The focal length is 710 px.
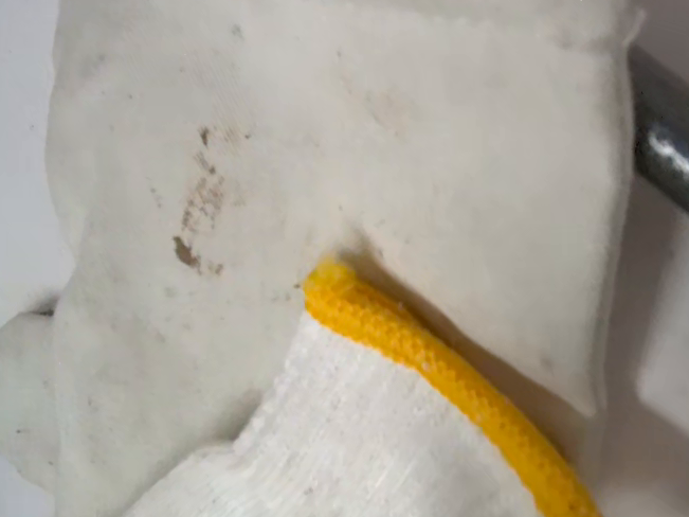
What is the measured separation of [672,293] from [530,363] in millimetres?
26

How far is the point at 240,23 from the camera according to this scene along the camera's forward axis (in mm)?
131

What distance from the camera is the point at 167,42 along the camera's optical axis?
14.0cm

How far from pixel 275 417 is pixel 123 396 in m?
0.044

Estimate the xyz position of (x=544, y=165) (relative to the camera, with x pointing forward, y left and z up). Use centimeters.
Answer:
(9.8, -2.9, 1.2)

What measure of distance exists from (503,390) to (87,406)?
10.2 centimetres

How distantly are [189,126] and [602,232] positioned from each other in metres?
0.082

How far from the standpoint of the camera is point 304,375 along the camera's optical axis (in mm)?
140

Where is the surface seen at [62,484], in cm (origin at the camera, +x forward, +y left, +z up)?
(18.8, 6.8, -5.3)

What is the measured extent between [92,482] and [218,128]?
0.297 feet

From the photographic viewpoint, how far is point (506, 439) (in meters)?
0.112

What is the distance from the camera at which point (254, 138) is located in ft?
0.456

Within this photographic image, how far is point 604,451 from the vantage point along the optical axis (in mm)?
118

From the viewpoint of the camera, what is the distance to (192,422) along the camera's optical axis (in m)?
0.166

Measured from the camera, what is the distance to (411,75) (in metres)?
0.108

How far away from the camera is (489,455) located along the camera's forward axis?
119 mm

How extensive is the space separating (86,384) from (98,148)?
0.051 m

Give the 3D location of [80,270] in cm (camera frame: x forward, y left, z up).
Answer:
(16.4, 5.5, -0.3)
